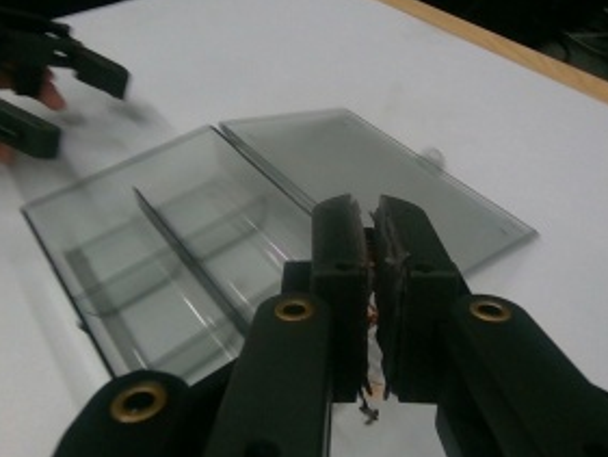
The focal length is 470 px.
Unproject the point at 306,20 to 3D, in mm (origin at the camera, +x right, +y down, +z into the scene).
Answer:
(3, -232, 518)

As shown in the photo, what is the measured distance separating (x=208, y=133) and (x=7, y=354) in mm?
168

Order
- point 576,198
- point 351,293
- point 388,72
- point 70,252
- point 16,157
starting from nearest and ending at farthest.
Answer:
1. point 351,293
2. point 70,252
3. point 576,198
4. point 16,157
5. point 388,72

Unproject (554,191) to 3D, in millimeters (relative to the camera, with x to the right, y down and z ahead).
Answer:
(178, -26, 326)

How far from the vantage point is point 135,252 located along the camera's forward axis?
0.964 feet

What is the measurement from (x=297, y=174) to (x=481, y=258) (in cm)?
14.0

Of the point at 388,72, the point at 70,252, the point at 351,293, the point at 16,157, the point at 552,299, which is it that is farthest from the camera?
the point at 388,72

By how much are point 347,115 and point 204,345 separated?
0.229 metres

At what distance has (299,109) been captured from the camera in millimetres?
400

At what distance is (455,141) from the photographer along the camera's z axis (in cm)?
36.7

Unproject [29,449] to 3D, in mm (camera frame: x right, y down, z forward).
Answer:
(-126, 101, 221)

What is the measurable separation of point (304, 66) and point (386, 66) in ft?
0.261

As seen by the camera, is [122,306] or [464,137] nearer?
[122,306]

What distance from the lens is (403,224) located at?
0.093 m

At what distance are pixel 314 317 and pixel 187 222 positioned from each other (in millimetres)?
253

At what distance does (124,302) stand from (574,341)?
24.7 centimetres

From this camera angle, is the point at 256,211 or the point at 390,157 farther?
the point at 390,157

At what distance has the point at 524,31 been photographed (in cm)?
169.2

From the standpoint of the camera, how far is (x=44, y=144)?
10.56 inches

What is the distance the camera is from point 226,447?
0.049 metres

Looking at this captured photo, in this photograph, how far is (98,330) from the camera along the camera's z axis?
0.839 feet

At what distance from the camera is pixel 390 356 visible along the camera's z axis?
83mm

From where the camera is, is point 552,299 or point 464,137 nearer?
point 552,299
